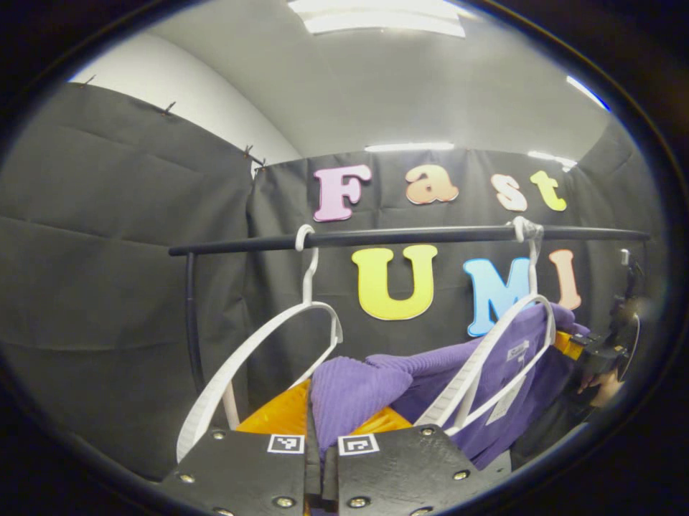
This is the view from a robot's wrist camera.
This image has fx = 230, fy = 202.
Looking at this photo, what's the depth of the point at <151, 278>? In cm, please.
roughly 60.3 centimeters
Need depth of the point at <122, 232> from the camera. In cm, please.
roughly 49.9 centimeters
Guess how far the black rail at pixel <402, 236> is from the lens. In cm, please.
roughly 21.9 centimeters
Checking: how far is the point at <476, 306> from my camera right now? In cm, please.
roughly 70.4 centimeters
